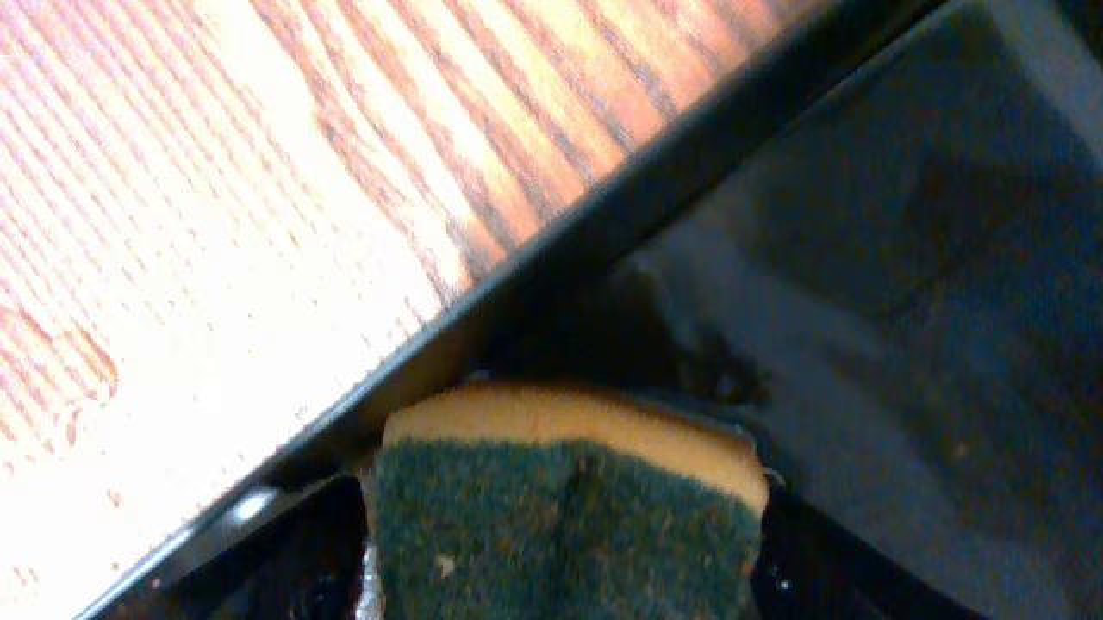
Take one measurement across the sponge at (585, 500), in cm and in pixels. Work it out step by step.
Physical size ~ 5.4 cm
Edges: (366, 500), (769, 500)
Apparent size = 769 - 366 = 403 px
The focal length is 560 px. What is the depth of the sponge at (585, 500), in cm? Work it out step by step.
Distance from the camera = focal length * physical size / apparent size = 560 * 5.4 / 403 = 7.5 cm
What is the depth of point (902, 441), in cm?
9.8
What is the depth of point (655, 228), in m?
0.098
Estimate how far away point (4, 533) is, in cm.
11.2
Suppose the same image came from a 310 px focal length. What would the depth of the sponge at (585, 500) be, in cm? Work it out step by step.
Distance from the camera = focal length * physical size / apparent size = 310 * 5.4 / 403 = 4.2 cm
